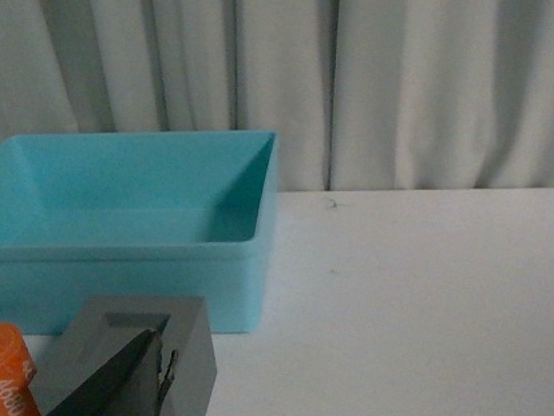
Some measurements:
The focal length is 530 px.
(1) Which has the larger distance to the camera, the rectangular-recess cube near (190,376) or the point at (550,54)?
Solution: I think the point at (550,54).
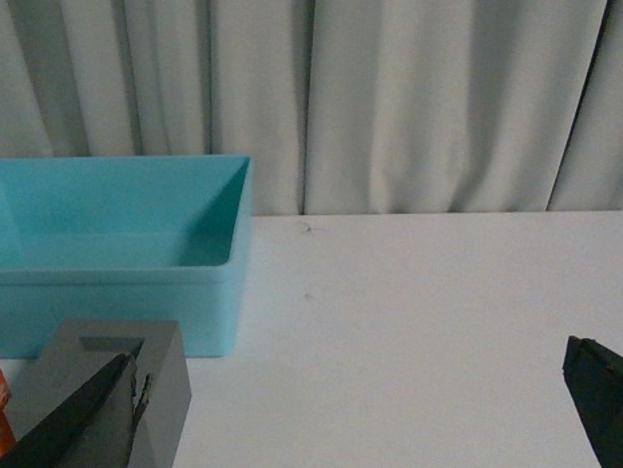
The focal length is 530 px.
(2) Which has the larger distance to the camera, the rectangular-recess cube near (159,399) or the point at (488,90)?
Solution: I think the point at (488,90).
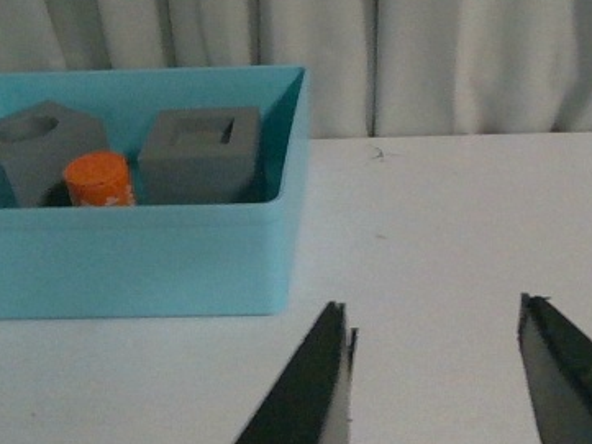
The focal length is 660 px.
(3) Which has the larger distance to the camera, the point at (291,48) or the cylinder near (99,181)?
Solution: I think the point at (291,48).
